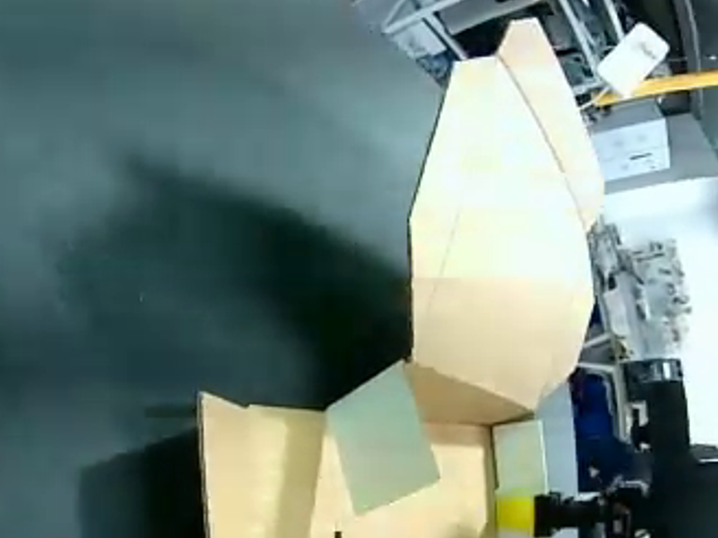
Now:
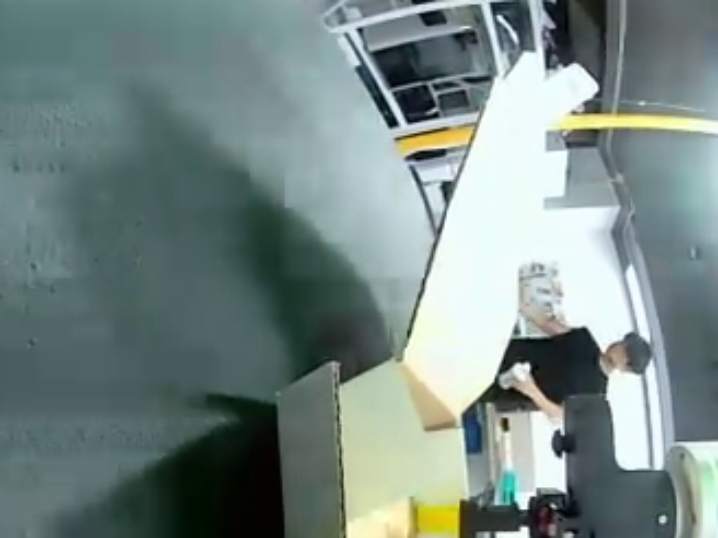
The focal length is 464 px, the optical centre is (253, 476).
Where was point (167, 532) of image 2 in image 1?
[174, 512]
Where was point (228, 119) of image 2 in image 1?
[242, 150]
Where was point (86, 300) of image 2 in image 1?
[99, 340]
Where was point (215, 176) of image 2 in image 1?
[227, 209]
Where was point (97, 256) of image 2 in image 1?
[108, 304]
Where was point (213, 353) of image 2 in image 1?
[225, 366]
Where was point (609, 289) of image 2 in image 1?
out of view
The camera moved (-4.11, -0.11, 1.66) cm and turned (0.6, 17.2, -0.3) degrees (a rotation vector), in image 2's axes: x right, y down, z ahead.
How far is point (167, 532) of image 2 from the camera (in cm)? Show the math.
Match in image 1: (174, 512)
Lens distortion: small
Corrected for the turn = (174, 512) rotated by (-0.6, -17.2, 0.3) degrees = (18, 520)
Shift in x = 18 - 167 = -149 px
Pixels from centre = 18 - 253 = -235 px
Depth = (focal length * move right - pixels from centre * move ahead) / shift = (464 * (-4.11) - (-235) * 1.66) / (-149) = (-1907.04 - (-390.1)) / (-149) = -1516.94 / (-149) = 10.2 cm
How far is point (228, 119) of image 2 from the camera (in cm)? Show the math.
Match in image 1: (242, 150)
Lens distortion: too large to triangulate
Estimated depth ~ 13.3 cm
